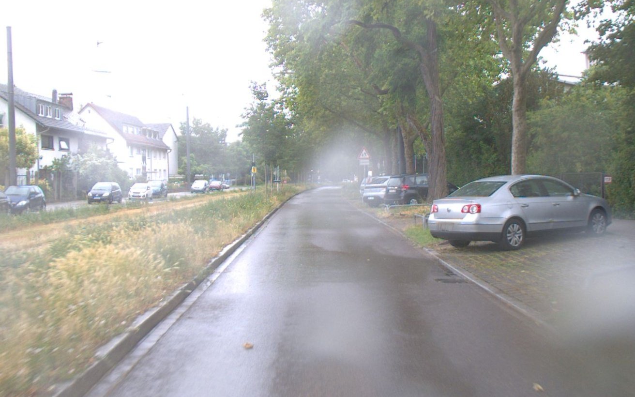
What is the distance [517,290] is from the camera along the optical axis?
36.0ft

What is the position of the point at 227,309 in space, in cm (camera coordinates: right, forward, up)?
(-108, 946, -127)

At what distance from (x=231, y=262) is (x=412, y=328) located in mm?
7006

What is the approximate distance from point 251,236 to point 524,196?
792 cm

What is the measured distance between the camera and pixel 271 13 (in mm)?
47062

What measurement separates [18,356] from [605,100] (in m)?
29.2

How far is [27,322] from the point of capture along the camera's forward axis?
6365 millimetres

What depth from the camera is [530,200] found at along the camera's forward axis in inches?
638

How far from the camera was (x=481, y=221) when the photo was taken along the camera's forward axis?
1574 cm

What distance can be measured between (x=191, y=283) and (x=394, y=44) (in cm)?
2716

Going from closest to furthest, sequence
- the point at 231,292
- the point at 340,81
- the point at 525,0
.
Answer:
1. the point at 231,292
2. the point at 525,0
3. the point at 340,81

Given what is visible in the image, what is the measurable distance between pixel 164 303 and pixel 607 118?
80.2 ft

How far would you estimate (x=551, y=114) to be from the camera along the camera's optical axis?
3071 centimetres

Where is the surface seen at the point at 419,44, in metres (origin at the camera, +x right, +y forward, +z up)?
(4.68, 35.73, 6.74)

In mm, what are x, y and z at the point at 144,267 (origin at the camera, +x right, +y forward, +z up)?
(-2127, 9692, -815)

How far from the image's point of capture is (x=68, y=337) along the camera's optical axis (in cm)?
649

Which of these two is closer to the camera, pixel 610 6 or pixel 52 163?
pixel 610 6

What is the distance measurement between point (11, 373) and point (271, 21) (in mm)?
44418

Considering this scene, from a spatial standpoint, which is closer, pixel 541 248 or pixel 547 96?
pixel 541 248

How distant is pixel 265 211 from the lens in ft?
106

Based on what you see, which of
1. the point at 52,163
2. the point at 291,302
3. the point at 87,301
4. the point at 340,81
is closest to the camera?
the point at 87,301

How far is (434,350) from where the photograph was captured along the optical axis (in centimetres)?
730

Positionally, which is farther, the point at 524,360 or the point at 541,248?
the point at 541,248
